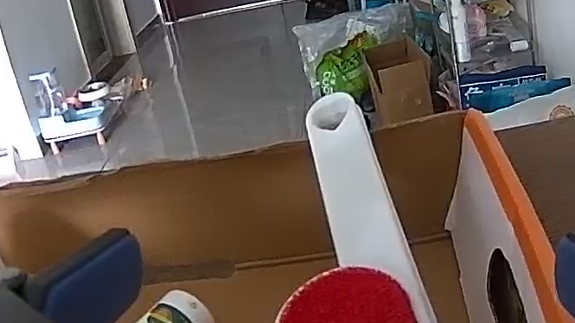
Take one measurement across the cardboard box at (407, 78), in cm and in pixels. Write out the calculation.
Physical size ≈ 20.2 cm
Edge pixels: (370, 88), (430, 73)
Size in the image = √((430 − 370)² + (88 − 73)²) = 62 px
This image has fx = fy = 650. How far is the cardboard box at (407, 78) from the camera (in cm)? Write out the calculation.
Distance from the camera = focal length × physical size ÷ size in the image = 650 × 20.2 ÷ 62 = 211.8 cm
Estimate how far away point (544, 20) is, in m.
1.750
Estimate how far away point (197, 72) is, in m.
3.360
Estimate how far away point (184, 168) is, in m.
0.306
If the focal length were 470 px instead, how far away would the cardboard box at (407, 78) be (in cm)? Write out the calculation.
Distance from the camera = focal length × physical size ÷ size in the image = 470 × 20.2 ÷ 62 = 153.1 cm
